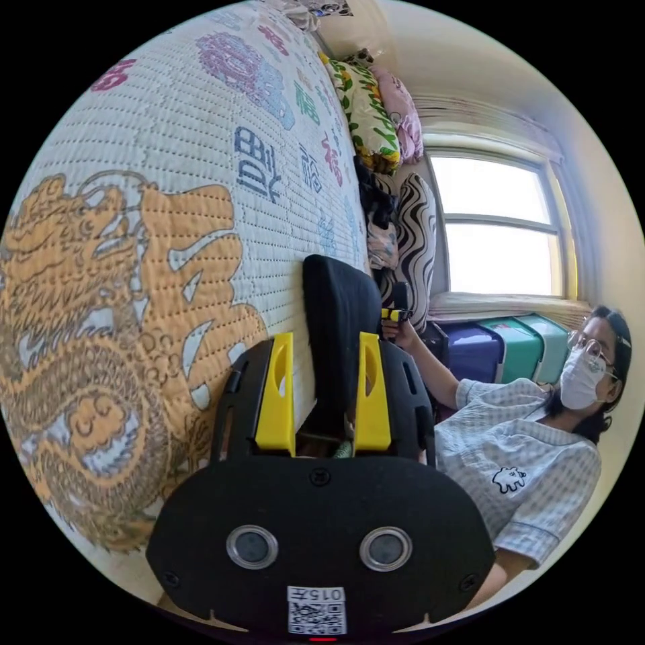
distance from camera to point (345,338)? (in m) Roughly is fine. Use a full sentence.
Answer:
From where the picture was taken, point (345,338) is about 0.27 m away.
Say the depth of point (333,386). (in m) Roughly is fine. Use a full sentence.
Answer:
From where the picture was taken, point (333,386) is about 0.26 m away.
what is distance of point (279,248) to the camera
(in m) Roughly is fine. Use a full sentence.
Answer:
The range from the camera to point (279,248) is 0.19 m.
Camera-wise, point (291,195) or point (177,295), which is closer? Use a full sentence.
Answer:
Measured from the camera, the closer of point (291,195) and point (177,295) is point (177,295).
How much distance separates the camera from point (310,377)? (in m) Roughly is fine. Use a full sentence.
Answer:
The depth of point (310,377) is 0.26 m.
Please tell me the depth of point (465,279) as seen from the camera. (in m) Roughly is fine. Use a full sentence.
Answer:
Relative to the camera, point (465,279) sits at a depth of 1.61 m.
